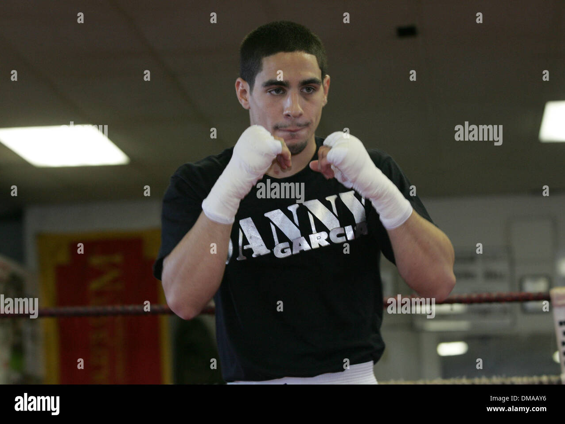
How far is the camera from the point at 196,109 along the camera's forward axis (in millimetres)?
3930

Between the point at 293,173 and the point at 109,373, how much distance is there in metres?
4.38

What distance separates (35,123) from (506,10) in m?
2.77

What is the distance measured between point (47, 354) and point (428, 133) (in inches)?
138

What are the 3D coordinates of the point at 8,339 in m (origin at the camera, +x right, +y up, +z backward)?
(-2.05, -0.95, -4.90)

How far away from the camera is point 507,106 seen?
12.9 ft

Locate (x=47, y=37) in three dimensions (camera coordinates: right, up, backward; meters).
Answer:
(-1.12, 0.83, -3.13)

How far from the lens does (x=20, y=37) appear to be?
122 inches

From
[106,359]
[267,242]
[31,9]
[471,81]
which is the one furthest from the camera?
[106,359]

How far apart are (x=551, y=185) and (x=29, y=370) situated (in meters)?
4.52

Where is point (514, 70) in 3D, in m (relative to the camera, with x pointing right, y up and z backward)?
(1.24, 0.76, -3.51)

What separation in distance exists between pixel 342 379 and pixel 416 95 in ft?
9.36

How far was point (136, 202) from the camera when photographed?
5.89 m

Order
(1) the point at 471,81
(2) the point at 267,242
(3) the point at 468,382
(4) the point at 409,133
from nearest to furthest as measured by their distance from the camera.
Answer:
(2) the point at 267,242, (3) the point at 468,382, (1) the point at 471,81, (4) the point at 409,133

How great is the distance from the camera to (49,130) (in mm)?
4136

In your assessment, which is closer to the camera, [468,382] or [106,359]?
[468,382]

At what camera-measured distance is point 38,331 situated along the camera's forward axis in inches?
212

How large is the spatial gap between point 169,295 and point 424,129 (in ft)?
10.9

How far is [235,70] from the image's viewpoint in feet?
11.3

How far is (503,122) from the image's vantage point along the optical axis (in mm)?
4161

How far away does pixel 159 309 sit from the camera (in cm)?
193

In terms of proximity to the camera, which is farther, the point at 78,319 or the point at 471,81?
the point at 78,319

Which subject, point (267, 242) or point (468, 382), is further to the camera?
point (468, 382)
